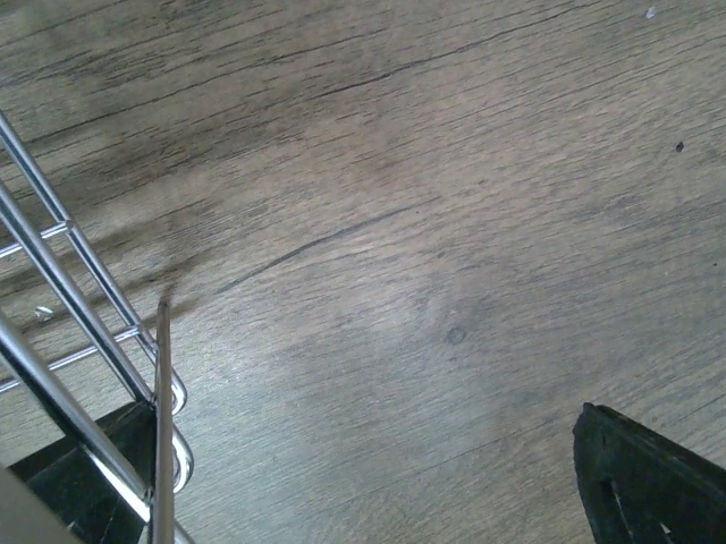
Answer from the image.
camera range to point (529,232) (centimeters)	16.0
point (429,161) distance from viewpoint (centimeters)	14.2
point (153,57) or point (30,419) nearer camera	point (153,57)
